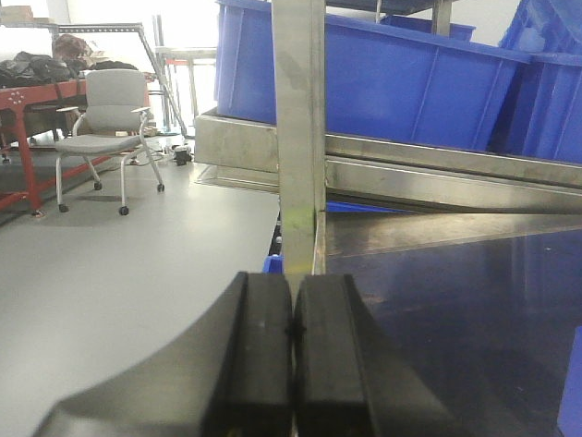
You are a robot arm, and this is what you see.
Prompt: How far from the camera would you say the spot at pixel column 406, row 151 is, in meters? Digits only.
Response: 0.65

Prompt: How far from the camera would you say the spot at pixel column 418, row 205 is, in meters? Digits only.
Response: 0.64

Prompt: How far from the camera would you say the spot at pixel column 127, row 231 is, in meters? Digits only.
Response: 2.30

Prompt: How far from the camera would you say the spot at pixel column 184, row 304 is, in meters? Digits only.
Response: 1.69

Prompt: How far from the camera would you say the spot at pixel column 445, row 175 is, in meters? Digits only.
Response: 0.63

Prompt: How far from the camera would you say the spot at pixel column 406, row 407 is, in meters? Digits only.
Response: 0.07

